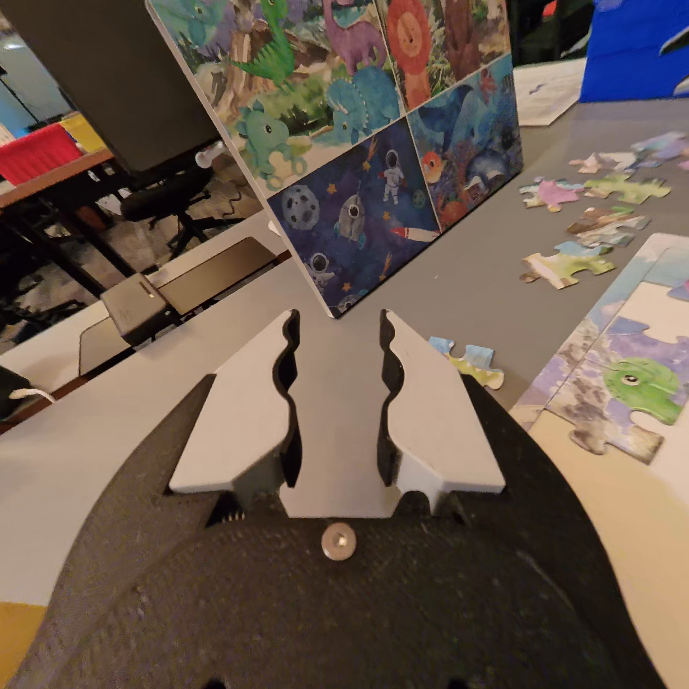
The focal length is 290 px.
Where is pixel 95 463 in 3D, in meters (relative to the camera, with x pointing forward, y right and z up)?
(0.232, -0.200, -0.096)

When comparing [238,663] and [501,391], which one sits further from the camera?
[501,391]

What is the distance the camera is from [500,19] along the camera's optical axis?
0.889 ft

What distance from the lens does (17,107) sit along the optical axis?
3079mm

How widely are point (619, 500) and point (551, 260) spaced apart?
0.185m

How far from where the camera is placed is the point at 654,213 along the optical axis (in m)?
0.247

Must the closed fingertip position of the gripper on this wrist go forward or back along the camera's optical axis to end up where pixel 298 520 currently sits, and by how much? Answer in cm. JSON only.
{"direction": "back", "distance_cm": 10.0}

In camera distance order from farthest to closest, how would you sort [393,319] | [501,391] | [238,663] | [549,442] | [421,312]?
[421,312]
[501,391]
[549,442]
[393,319]
[238,663]

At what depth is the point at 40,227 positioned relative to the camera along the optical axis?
91.82 inches

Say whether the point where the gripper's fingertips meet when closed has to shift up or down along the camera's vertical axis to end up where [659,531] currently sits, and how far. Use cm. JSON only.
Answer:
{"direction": "down", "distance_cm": 9.6}

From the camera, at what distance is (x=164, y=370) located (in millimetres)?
283

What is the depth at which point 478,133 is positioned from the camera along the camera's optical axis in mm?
296

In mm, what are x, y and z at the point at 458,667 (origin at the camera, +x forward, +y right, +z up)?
(38, 15, -42)

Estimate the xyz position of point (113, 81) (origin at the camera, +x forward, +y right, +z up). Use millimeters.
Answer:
(177, -142, 161)

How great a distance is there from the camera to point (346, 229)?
0.247 metres

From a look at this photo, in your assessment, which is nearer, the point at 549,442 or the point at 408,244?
the point at 549,442

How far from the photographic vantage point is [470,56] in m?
0.267

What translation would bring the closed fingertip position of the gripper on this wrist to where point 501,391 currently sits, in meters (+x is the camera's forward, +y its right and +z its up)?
(0.032, 0.100, -0.045)

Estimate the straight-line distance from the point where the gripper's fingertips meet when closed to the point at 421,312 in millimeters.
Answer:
114

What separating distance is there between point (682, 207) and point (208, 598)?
15.53 inches

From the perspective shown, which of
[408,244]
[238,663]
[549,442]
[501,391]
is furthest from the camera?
[408,244]

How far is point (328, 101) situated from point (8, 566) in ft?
1.287

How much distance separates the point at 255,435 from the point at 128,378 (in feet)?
0.954

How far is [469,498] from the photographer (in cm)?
6.1

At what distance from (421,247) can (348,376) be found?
0.532 ft

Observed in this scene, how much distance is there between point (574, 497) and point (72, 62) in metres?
0.306

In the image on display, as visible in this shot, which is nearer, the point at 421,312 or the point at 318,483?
the point at 318,483
